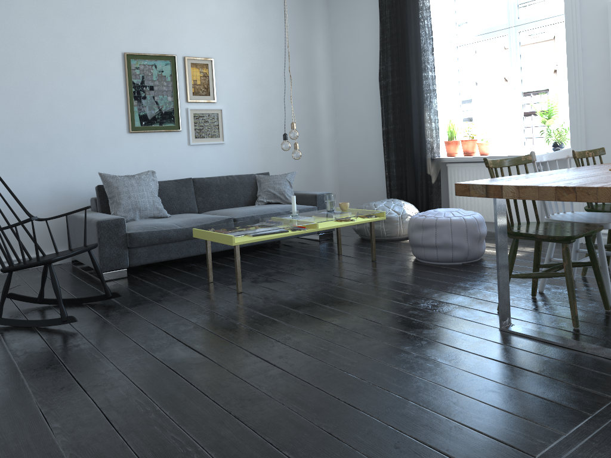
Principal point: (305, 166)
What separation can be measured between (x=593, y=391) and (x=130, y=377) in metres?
1.80

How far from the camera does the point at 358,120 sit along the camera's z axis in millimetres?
6630

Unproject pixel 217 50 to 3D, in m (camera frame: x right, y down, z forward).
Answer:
(-1.00, -1.31, 5.96)

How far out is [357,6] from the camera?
21.4ft

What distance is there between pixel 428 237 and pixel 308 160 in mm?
2916

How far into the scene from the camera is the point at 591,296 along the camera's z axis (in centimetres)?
298

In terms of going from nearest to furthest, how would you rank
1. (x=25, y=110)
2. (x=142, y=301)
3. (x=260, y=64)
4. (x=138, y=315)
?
(x=138, y=315)
(x=142, y=301)
(x=25, y=110)
(x=260, y=64)

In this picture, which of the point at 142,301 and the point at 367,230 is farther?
the point at 367,230

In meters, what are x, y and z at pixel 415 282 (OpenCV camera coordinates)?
(0.74, 0.78, 3.52)

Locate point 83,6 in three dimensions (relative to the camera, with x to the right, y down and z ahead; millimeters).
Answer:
(-2157, -1549, 5100)

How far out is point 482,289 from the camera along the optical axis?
3.25 meters

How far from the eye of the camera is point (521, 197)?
90.4 inches

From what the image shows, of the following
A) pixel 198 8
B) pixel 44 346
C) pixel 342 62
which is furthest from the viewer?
pixel 342 62

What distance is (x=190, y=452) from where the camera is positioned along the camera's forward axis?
1634 millimetres

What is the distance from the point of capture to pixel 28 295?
3783mm

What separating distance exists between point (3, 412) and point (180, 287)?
1800 mm

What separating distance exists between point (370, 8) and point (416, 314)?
14.5 feet

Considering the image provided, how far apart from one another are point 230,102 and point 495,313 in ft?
13.3

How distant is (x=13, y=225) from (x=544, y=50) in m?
4.78

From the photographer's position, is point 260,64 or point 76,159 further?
point 260,64

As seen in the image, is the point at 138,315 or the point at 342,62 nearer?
the point at 138,315

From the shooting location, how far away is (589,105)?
14.4 feet

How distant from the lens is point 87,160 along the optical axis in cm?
510
